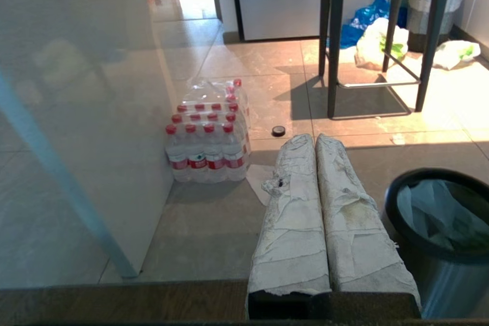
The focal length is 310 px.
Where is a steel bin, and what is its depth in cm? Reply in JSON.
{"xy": [452, 272], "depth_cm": 47.7}
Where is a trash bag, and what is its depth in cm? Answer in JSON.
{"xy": [432, 219], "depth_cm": 63.9}
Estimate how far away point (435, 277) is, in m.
0.498
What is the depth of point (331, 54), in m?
1.215
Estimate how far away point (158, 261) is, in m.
0.861
